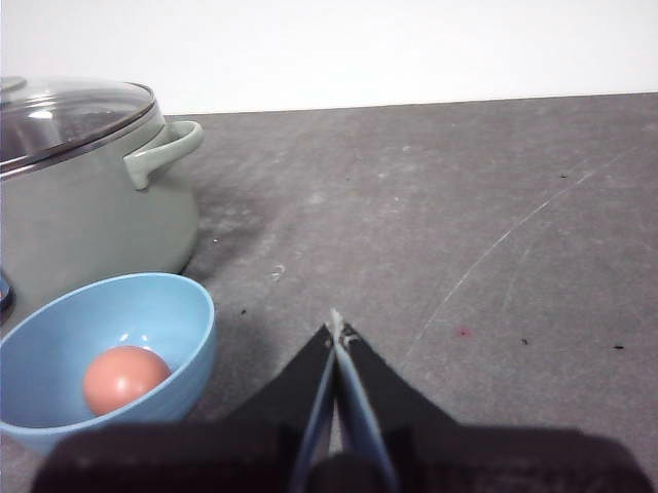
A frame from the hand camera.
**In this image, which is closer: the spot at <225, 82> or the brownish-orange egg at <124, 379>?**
the brownish-orange egg at <124, 379>

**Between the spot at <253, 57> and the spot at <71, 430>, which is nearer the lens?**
the spot at <71, 430>

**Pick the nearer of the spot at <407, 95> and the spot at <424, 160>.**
the spot at <424, 160>

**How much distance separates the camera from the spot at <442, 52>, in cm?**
70.3 cm

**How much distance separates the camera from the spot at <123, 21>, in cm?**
78.9 cm

